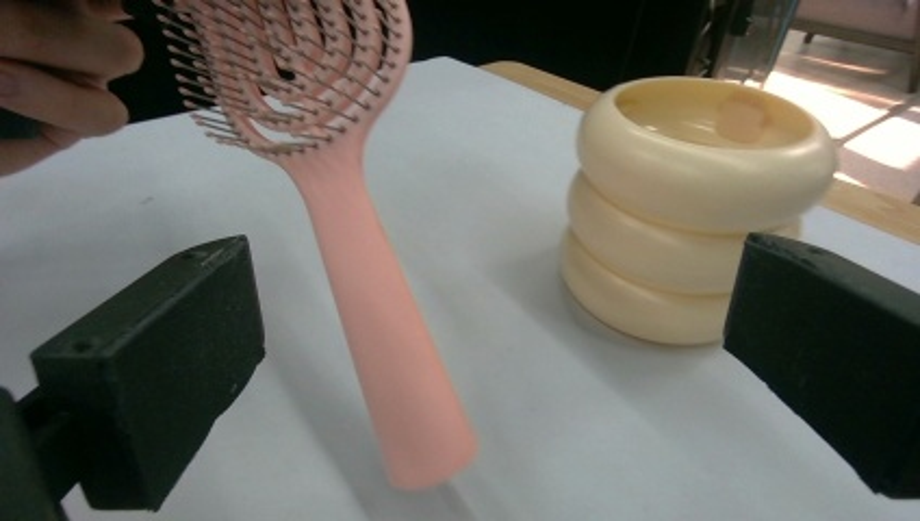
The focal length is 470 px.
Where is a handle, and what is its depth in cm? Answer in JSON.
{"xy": [426, 437], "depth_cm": 14.4}
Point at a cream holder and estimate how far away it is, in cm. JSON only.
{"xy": [708, 157], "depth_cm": 17.0}
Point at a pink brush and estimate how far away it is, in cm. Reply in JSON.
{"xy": [333, 68], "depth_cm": 13.6}
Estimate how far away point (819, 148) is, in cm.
17.4
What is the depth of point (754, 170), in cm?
16.8
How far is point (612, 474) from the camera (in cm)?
17.8
